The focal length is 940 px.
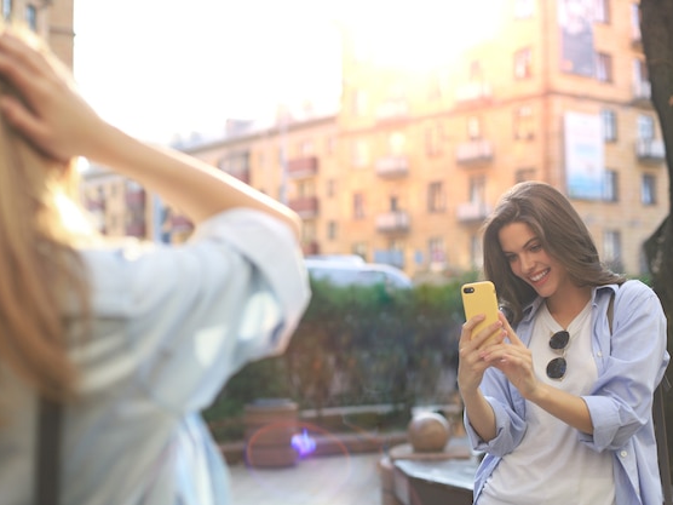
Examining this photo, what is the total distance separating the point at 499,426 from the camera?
2717 millimetres

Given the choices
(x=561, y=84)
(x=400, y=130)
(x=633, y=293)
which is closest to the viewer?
(x=633, y=293)

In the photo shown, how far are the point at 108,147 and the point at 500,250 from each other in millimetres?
1858

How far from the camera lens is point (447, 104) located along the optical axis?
4578 centimetres

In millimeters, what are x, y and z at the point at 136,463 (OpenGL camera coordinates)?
(-262, -276, -1235)

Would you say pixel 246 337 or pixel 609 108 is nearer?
pixel 246 337

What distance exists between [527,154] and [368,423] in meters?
31.0

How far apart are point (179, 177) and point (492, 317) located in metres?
1.33

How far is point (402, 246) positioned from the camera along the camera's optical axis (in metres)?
49.1

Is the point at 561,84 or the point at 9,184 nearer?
the point at 9,184

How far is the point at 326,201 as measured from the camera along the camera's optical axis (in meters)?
56.3

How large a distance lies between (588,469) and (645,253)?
3342mm

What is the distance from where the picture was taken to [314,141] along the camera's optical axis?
188ft

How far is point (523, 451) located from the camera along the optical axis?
2737mm

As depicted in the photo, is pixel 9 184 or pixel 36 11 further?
pixel 36 11

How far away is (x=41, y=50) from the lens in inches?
52.5

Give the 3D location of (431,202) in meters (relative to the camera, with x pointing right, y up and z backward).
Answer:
(4.74, 2.48, -46.85)

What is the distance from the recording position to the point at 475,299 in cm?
257

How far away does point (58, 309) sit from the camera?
115 cm

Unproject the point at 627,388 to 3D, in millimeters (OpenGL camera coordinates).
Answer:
(791, -368, -2545)

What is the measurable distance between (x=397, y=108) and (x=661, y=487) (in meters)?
46.3

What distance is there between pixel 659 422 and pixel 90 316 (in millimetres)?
2205

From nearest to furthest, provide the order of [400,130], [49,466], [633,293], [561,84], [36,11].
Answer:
[49,466]
[633,293]
[36,11]
[561,84]
[400,130]
